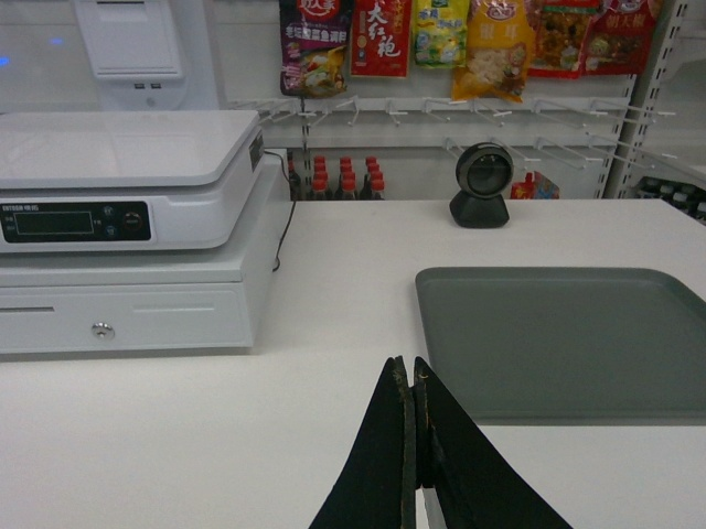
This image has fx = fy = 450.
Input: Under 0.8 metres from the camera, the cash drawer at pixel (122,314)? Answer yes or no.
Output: yes
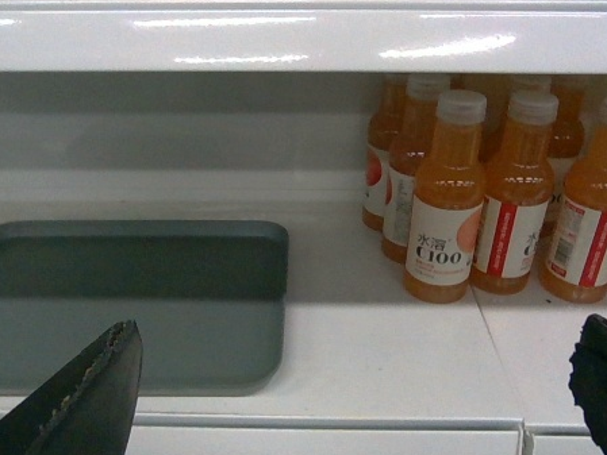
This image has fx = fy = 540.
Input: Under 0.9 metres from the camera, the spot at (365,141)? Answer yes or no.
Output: yes
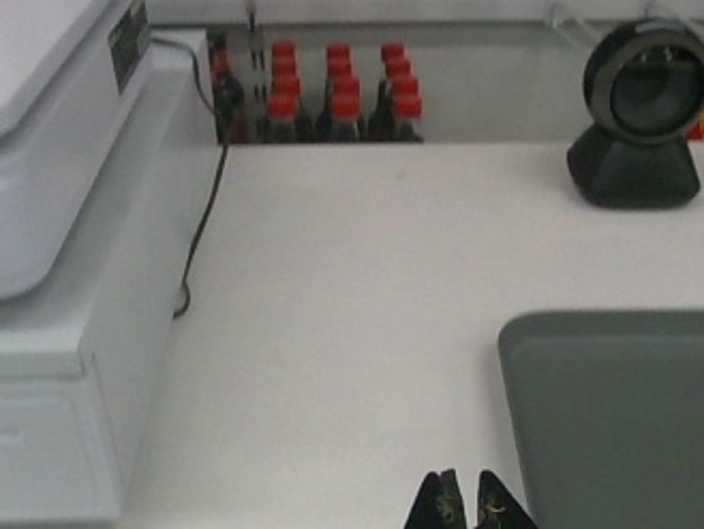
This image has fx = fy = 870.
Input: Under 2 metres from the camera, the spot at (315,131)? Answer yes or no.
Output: yes
